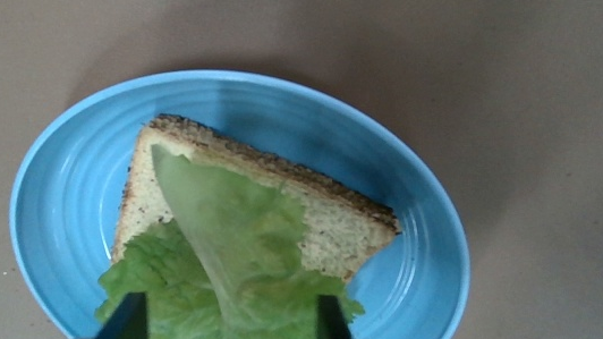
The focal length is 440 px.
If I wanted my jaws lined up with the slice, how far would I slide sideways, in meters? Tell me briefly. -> Roughly 0.045 metres to the right for the slice.
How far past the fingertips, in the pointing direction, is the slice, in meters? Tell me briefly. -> About 0.013 metres along the axis.
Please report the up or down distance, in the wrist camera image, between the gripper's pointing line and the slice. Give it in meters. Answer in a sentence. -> You need 0.030 metres up.
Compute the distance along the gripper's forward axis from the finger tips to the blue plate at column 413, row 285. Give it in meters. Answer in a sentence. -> It's 0.031 metres.
